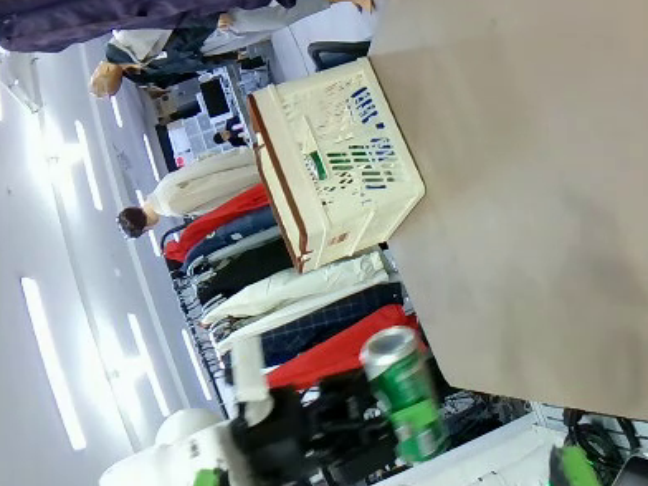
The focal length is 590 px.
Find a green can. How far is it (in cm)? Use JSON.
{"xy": [392, 357], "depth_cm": 52.8}
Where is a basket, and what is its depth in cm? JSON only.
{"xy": [336, 167], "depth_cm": 88.0}
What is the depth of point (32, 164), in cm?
391.3
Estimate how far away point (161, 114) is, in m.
5.64
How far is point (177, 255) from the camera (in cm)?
227.1
